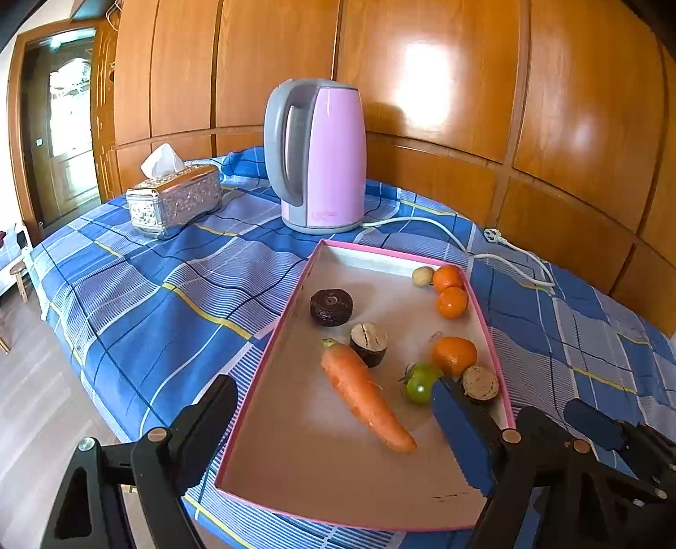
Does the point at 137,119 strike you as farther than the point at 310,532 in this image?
Yes

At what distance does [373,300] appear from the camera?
0.990 feet

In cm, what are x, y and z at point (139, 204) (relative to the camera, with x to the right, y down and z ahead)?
(-35.6, -13.7, 39.2)

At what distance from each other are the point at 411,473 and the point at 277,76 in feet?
2.54

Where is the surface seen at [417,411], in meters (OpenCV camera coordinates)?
(0.063, 0.105, 0.189)

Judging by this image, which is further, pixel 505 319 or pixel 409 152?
pixel 409 152

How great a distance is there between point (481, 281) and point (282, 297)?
278 mm

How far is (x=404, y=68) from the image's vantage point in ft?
1.45

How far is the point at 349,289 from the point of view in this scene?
0.31 meters

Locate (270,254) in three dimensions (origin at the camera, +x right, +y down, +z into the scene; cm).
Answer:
(-9.4, -2.9, 37.6)

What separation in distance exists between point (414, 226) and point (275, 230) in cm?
25.3

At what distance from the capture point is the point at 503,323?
0.979 feet

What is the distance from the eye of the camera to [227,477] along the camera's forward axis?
126mm

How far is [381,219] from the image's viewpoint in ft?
1.68

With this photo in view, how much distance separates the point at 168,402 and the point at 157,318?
0.11 metres

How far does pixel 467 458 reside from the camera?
65mm

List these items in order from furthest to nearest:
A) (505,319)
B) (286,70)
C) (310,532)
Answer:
1. (286,70)
2. (505,319)
3. (310,532)

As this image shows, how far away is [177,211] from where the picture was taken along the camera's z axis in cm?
42.6

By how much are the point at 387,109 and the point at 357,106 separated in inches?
7.26

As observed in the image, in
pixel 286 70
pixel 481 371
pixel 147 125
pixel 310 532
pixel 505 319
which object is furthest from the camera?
pixel 147 125

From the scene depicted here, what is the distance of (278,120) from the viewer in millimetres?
304

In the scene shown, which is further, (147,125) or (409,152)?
(147,125)

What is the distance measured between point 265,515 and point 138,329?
22.3 centimetres
